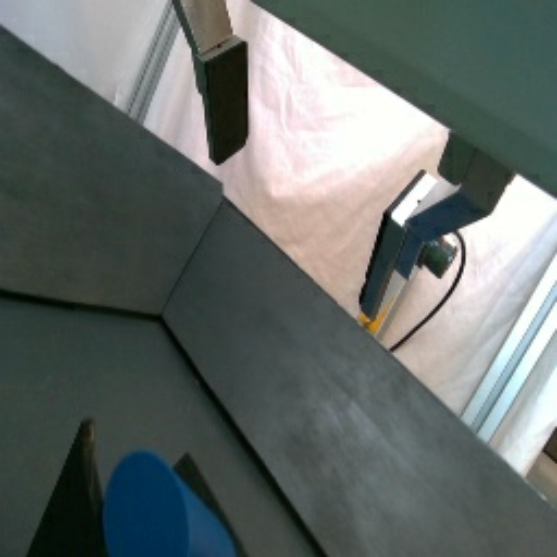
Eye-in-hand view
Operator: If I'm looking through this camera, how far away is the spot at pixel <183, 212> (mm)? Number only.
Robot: 536
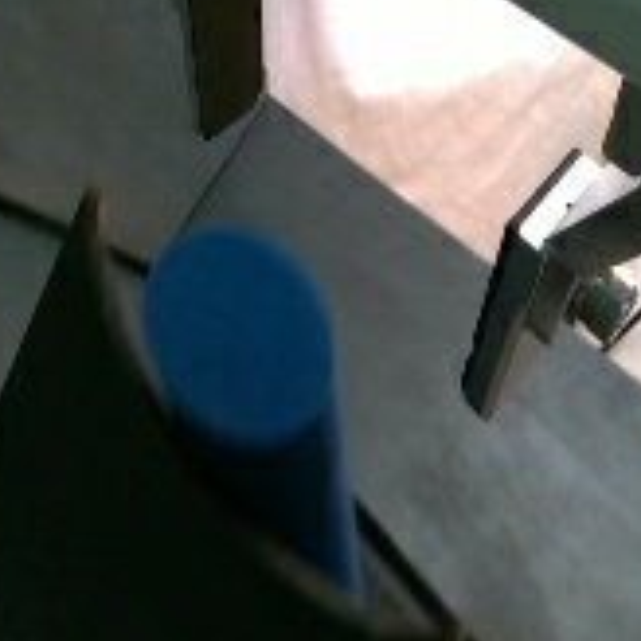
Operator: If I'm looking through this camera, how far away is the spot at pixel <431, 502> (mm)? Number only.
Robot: 349
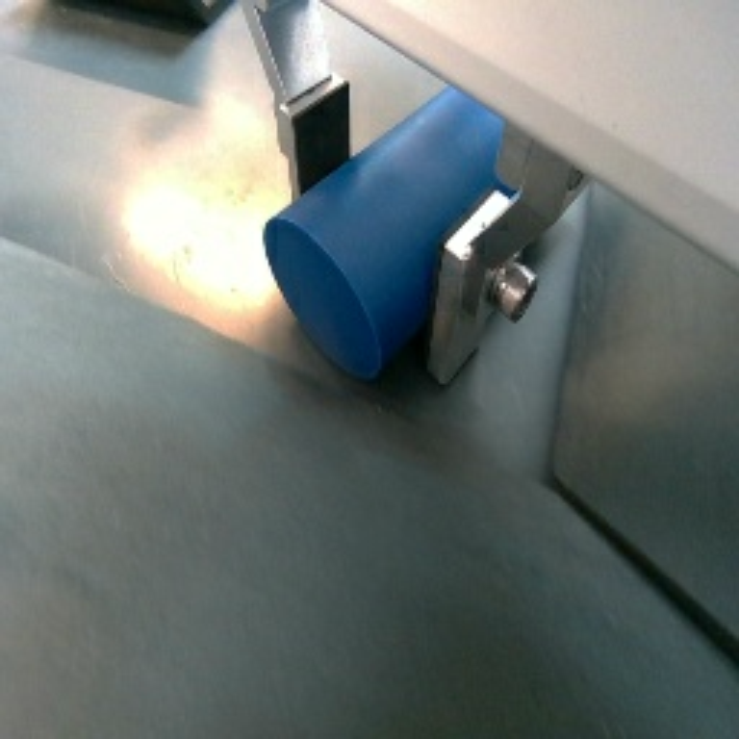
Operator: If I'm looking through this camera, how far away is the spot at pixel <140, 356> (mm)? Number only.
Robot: 101
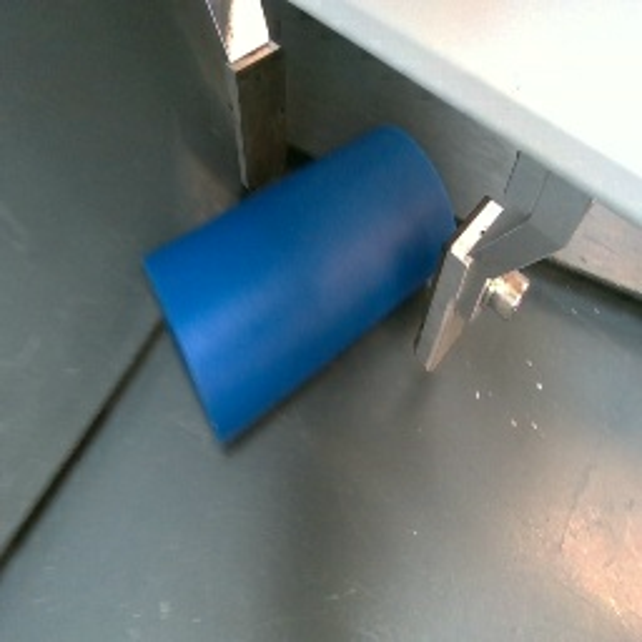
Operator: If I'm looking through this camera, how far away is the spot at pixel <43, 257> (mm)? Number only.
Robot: 115
